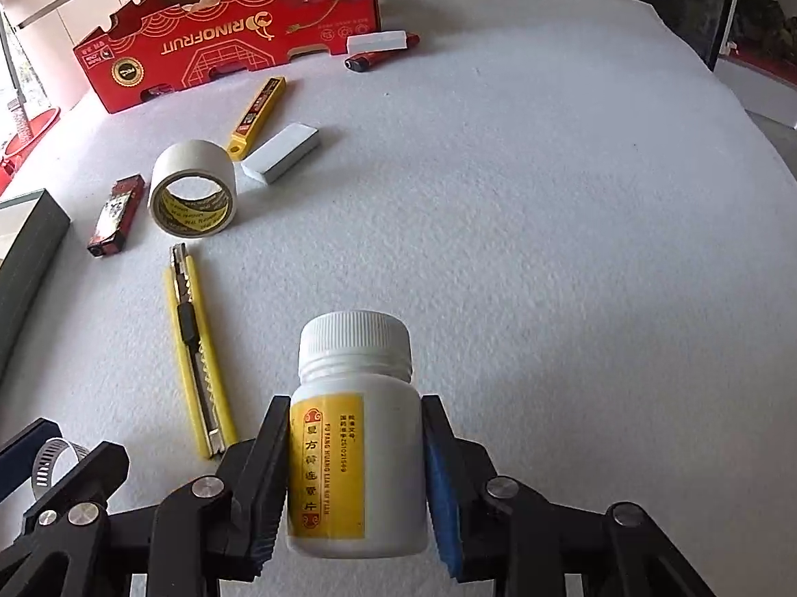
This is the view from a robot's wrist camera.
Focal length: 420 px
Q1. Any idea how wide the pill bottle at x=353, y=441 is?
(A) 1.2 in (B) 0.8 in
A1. A

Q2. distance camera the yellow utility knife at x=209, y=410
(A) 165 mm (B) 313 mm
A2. A

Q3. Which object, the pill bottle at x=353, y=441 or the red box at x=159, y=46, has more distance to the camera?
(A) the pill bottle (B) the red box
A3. B

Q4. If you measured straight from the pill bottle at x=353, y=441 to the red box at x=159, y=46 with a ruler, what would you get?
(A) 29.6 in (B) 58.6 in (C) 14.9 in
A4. C

